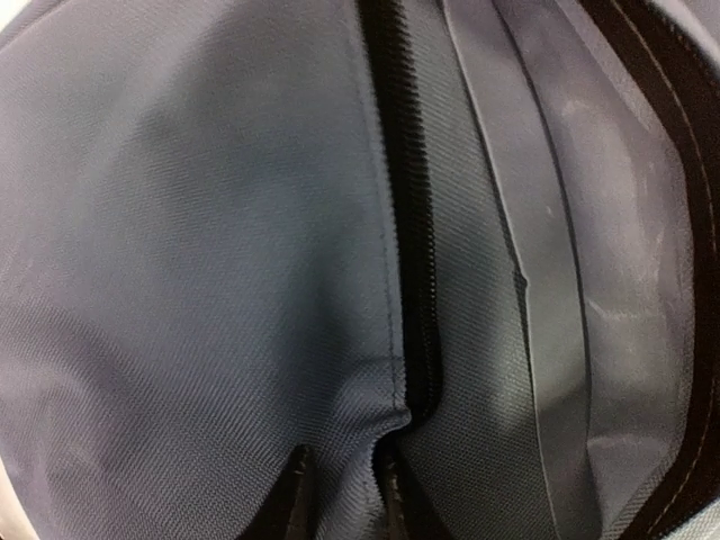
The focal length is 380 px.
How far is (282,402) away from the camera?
0.298 feet

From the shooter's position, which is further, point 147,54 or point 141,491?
point 147,54

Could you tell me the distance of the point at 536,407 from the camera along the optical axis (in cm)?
8.9

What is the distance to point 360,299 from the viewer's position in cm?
9.6

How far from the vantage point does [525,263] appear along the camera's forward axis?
3.68 inches

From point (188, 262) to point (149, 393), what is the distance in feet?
0.128

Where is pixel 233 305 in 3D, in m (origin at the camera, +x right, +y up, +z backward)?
(-0.031, -0.011, -0.096)

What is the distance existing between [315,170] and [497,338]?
2.58 inches

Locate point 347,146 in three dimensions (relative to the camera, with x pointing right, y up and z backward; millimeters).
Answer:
(-1, 32, -102)

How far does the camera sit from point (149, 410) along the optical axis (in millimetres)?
93

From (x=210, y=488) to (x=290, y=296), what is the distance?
0.188ft

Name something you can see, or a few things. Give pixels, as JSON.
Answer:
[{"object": "black zip", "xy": [410, 281]}]

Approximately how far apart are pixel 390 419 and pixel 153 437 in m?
0.066

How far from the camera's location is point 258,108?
10.5 centimetres

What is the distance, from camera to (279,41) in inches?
4.13

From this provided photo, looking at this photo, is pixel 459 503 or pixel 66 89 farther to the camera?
pixel 66 89

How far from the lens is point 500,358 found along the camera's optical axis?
0.092m
